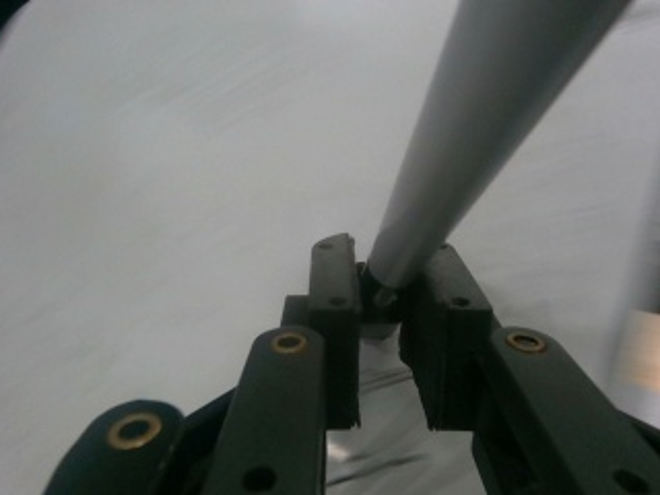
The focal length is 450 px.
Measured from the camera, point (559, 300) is 11 cm away.
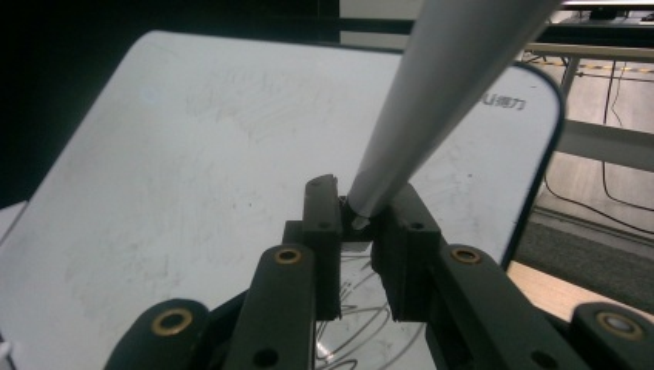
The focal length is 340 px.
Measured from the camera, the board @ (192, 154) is 24 cm away.
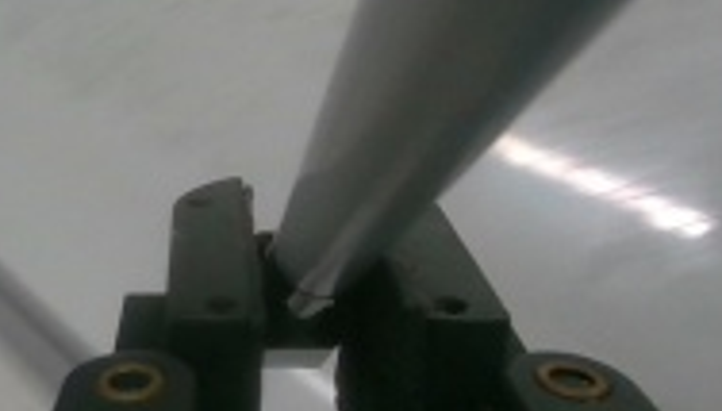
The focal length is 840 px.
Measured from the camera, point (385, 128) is 6 cm away.
